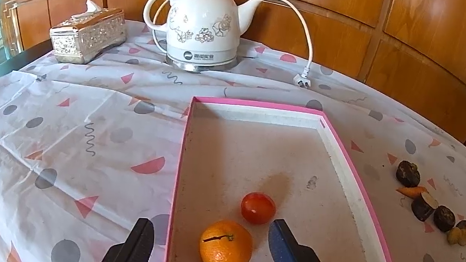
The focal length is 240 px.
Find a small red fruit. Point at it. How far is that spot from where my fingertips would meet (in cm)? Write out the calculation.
Where the fingertips would meet: at (209, 222), depth: about 13.1 cm
Small red fruit: at (257, 207), depth: about 20.0 cm
Ahead = object depth - fingertip depth = 20.0 - 13.1 = 6.9 cm
Right of the fingertips: about 4.1 cm
Down from the fingertips: about 0.6 cm
Total distance = sqrt(ahead^2 + right^2 + down^2) = sqrt(6.9^2 + 4.1^2 + 0.6^2) = 8.0 cm
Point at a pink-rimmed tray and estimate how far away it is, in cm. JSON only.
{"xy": [297, 154], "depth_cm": 28.5}
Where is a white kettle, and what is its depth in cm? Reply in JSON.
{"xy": [202, 24], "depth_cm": 38.0}
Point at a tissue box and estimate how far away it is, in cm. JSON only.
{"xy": [89, 36], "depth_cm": 44.1}
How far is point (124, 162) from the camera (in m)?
0.258
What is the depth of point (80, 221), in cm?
19.6
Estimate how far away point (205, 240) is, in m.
0.168
